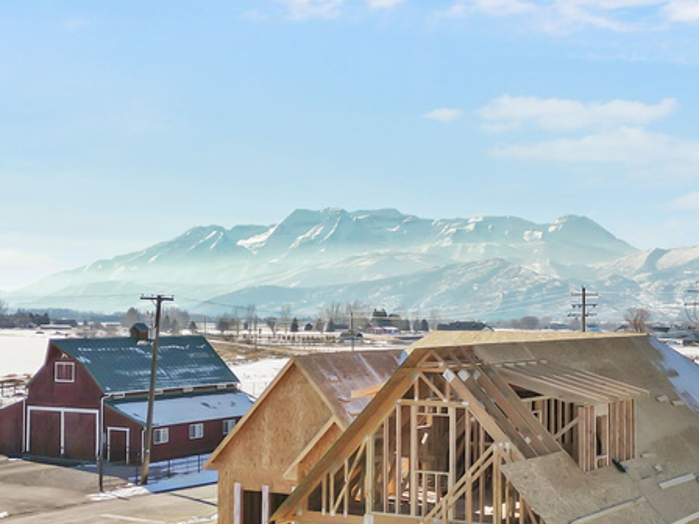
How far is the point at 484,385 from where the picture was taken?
60.3 ft

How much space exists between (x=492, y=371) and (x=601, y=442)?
2.88 metres

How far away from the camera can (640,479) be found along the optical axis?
1920cm

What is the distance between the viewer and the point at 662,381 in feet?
80.9

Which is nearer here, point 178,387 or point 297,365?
point 297,365

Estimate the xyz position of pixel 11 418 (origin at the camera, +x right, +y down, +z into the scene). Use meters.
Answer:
(-20.10, 9.68, 58.00)

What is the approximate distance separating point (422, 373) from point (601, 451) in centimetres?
436

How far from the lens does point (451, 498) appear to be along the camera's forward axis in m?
17.9

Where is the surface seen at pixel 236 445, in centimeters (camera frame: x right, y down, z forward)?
(-379, 641, 3202)

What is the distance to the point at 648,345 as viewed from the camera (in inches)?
1050

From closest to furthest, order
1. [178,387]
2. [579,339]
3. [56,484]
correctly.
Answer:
1. [579,339]
2. [56,484]
3. [178,387]

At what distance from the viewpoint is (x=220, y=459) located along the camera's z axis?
3223 cm

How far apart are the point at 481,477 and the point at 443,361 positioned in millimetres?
2671

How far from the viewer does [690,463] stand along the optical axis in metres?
20.9

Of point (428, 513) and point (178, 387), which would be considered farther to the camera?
point (178, 387)

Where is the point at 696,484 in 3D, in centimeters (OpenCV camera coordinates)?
(812, 525, 2037)

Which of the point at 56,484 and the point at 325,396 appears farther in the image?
the point at 56,484

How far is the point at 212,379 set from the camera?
6097cm

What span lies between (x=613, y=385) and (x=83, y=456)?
41566 mm

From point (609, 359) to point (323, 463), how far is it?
872 cm

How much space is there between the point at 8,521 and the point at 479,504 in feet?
92.6

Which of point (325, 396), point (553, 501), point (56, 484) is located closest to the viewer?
point (553, 501)

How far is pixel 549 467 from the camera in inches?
690
